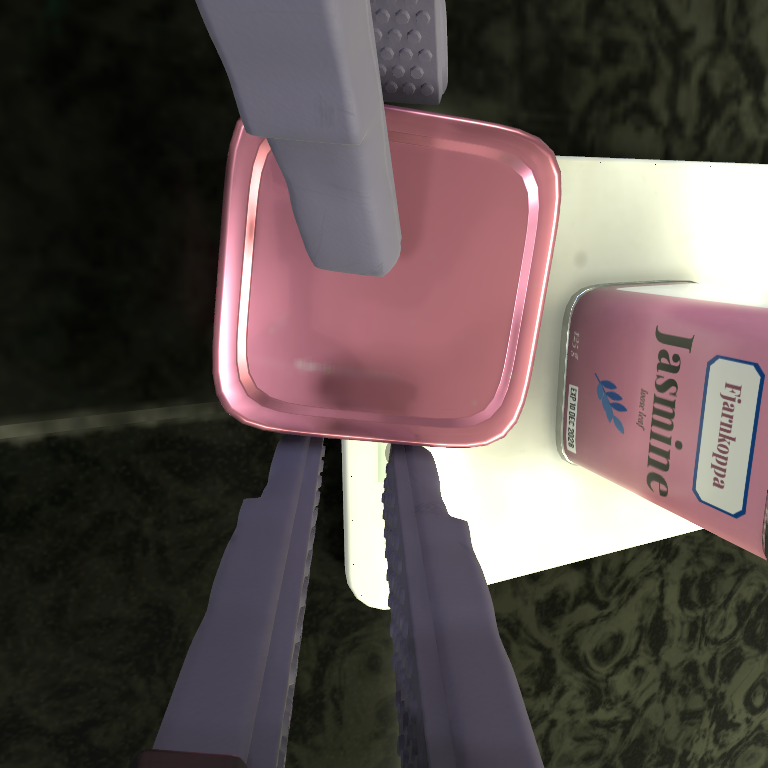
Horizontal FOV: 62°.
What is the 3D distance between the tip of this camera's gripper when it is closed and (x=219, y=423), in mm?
74

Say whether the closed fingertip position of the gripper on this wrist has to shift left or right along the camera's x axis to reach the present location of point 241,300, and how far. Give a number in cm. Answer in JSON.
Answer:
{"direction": "left", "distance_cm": 2.4}

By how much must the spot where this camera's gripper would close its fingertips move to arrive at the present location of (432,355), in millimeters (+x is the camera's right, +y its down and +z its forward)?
(19, -29, -16)

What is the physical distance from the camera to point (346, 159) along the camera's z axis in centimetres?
9.7

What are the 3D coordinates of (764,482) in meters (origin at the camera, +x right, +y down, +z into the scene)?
(0.105, 0.027, 0.175)

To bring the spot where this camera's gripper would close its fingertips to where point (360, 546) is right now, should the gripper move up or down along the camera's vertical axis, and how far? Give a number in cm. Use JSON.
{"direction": "down", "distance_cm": 3.8}

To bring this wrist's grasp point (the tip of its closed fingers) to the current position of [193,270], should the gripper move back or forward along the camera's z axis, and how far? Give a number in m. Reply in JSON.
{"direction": "forward", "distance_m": 0.040}

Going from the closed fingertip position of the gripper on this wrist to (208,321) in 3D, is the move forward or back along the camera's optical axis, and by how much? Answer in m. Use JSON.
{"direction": "forward", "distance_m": 0.046}

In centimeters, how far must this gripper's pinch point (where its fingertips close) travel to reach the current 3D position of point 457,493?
9.0

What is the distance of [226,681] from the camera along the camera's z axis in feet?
0.264

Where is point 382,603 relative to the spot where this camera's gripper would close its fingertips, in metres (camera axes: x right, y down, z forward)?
(0.007, 0.063, 0.077)

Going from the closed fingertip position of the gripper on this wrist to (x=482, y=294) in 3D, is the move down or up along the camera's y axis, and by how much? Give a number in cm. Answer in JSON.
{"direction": "up", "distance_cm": 4.3}

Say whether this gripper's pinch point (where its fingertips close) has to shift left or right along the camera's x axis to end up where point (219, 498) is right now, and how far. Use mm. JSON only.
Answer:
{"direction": "left", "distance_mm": 51}

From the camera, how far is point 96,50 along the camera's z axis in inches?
7.20

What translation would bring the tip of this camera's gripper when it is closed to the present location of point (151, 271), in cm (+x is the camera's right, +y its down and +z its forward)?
(-6.6, -5.8, 3.5)

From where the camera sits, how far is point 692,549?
0.337 metres

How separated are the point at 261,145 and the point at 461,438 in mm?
81

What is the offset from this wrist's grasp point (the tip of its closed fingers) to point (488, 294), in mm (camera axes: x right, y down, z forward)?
(32, -43, -18)

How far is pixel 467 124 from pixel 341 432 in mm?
75

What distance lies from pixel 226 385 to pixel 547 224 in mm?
83
